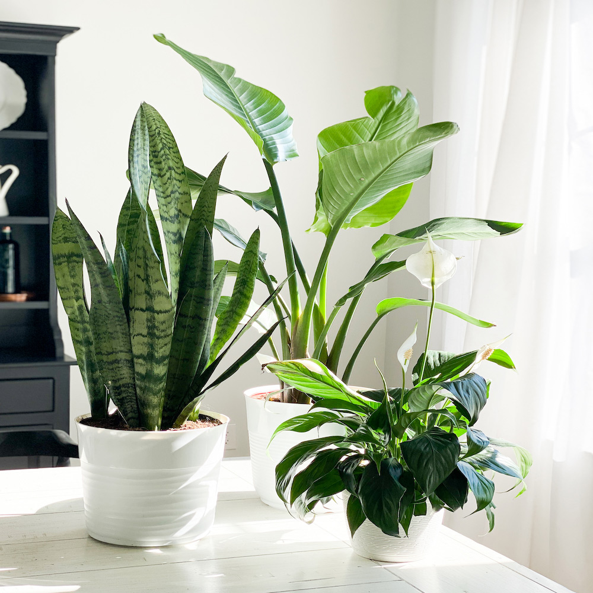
Input: What distance separates the green stem @ (286,244) from the snake plant leaf @ (109,328)? Answer in metres. Roughly is fine.
Output: 0.5
Input: If I drew a straight line from the point at (172,201) to the point at (262,455), how long would it be? Answer in metres. Roughly is fine.
Output: 0.5
Input: Judging from the image, how far is the point at (182,441) from the point at (441,130)? Answer in metres. Roughly is fine.
Output: 0.6
Input: Quick one: the green stem @ (286,244) or the snake plant leaf @ (109,328), which is farther out from the camera?
Output: green stem
Input: Are the camera and the point at (262,455) separated by more than 0.8 metres?
Output: Yep
Input: what is distance of the point at (172,201) to the camera
Answer in metres. Roughly is fine.
Output: 1.7
Input: Say whether the point at (441,130) is located less than 4 metres from the camera that shot this.
Output: Yep
